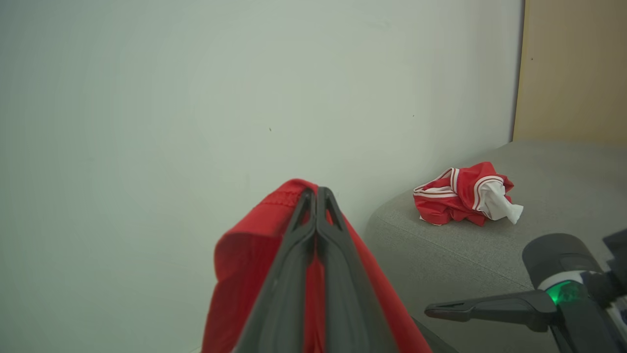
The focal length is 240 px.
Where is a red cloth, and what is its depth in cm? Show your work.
Pixel: (447, 199)
Opposite edges: (459, 168), (468, 220)
Size in the image = √((468 − 459)² + (220 − 168)²) = 53 px
Actual size ≈ 11.8 cm
Depth = focal length × actual size ÷ size in the image = 240 × 11.8 ÷ 53 = 53.4 cm
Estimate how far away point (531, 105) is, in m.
1.123
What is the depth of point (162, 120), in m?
0.475
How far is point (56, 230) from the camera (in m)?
0.415
